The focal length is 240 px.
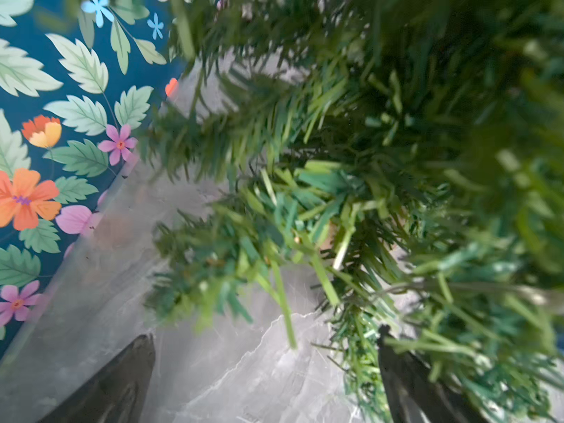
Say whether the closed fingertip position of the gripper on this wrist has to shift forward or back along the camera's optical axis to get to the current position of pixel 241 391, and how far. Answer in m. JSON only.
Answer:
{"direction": "forward", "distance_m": 0.149}

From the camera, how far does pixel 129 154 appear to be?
371 mm

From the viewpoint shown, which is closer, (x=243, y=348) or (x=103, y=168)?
(x=243, y=348)

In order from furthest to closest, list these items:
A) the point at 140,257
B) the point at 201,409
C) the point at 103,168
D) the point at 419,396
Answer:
the point at 103,168 > the point at 140,257 > the point at 201,409 > the point at 419,396

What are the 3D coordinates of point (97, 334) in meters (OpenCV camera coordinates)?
(-0.229, 0.143, 0.279)

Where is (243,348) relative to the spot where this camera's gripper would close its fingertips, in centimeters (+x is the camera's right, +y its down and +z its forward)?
(-3.8, 8.9, 16.2)

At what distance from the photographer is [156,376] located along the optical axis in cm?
25.7

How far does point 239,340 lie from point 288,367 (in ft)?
0.19

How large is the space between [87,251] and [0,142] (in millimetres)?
151

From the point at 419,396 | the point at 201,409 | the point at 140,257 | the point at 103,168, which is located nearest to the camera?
the point at 419,396

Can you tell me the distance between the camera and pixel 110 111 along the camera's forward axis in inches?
12.99

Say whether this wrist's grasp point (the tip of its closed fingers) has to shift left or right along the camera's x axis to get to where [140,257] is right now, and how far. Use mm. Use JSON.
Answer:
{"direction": "left", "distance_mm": 185}

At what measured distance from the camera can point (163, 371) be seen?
258 millimetres

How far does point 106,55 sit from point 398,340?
42.6 cm

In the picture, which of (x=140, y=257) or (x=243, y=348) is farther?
(x=140, y=257)

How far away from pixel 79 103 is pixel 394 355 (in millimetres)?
410

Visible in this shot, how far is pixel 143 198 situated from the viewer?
0.34 metres

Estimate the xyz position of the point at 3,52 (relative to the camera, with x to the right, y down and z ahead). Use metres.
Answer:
(-0.280, -0.151, 0.222)

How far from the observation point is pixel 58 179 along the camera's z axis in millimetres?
298

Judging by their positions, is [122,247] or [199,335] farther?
[122,247]

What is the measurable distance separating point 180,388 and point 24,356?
222 mm

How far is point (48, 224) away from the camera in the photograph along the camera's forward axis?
304 millimetres

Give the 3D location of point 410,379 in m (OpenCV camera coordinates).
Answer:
(0.040, 0.049, 0.076)

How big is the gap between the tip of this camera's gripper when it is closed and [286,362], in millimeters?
181

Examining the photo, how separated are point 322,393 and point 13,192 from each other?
1.333 feet

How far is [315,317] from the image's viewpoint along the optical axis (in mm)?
258

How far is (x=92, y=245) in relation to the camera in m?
0.32
